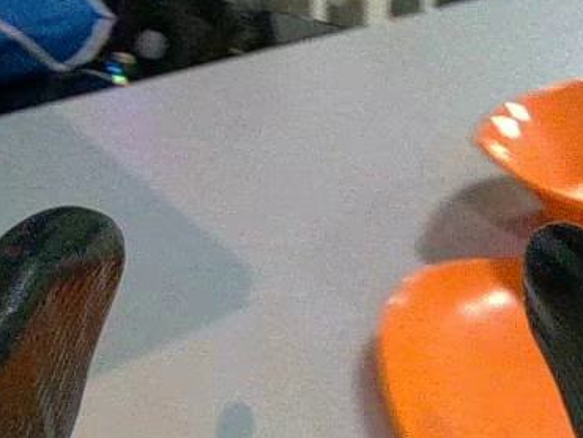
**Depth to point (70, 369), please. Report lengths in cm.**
Maybe 8.3 cm.

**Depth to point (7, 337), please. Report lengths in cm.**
Maybe 6.5 cm.

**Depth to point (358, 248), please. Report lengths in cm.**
Maybe 37.4 cm.

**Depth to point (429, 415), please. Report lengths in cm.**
Maybe 25.5 cm.

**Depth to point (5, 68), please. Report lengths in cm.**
Maybe 69.0 cm.

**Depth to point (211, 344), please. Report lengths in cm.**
Maybe 31.1 cm.

